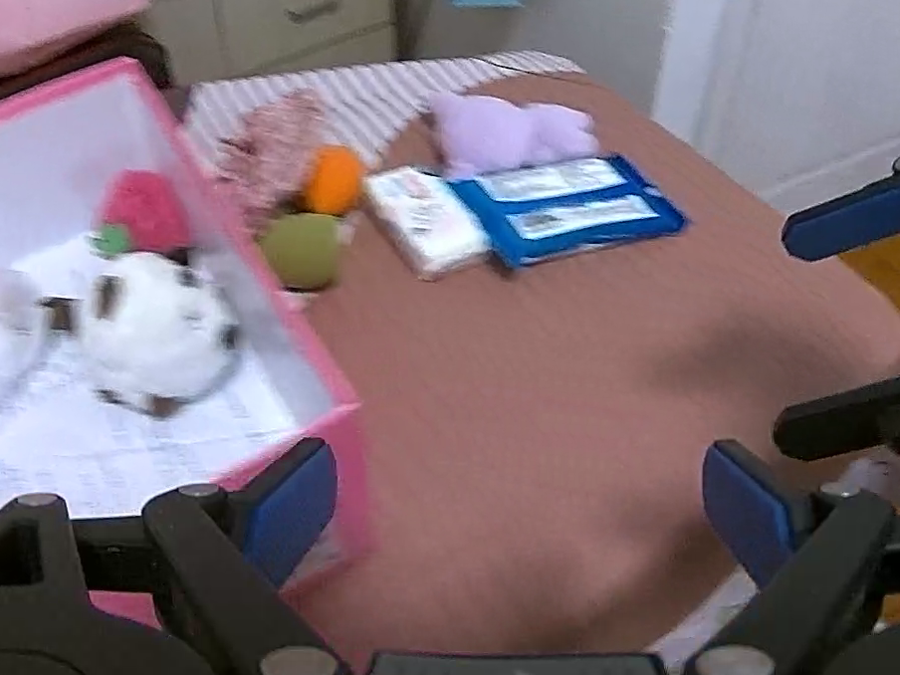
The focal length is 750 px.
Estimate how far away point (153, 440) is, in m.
0.32
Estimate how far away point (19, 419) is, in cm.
31.9
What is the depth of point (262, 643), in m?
0.06
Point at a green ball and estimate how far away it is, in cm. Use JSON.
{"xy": [303, 252], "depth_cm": 38.5}
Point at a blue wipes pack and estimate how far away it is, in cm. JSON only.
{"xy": [569, 209], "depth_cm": 43.9}
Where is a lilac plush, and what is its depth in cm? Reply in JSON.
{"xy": [510, 129], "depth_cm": 47.3}
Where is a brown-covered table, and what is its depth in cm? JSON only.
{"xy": [505, 381], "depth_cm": 37.0}
